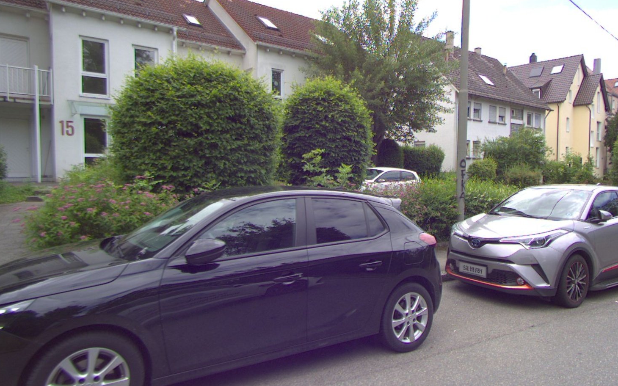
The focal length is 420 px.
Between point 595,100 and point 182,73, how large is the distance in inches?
2059

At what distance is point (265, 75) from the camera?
8.14 meters

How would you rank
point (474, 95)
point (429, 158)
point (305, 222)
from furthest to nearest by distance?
1. point (474, 95)
2. point (429, 158)
3. point (305, 222)

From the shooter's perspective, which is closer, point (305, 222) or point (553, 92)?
point (305, 222)

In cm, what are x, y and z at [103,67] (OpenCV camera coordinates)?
(-766, -450, 1593)

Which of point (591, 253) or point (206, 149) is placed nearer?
point (591, 253)

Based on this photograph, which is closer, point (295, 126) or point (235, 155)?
point (235, 155)

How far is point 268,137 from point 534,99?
35.7 meters

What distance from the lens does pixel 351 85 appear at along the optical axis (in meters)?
10.1

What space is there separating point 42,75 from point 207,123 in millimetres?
12704

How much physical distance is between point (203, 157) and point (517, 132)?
89.3 feet

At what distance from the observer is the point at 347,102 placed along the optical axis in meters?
9.57

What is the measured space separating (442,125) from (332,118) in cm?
2319

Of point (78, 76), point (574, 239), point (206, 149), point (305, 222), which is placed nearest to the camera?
point (305, 222)

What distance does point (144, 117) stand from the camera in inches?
282

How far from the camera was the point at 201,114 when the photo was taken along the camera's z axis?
6.92 meters

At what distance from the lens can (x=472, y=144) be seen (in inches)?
1239

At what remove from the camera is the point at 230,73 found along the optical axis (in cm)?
727

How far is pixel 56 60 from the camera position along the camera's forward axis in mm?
15012

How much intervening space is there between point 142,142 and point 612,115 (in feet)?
175

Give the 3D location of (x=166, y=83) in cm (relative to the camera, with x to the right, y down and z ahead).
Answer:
(-229, -170, 682)

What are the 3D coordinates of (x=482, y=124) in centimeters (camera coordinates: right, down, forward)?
(1356, -515, 3178)

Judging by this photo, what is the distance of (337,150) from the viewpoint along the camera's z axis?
371 inches
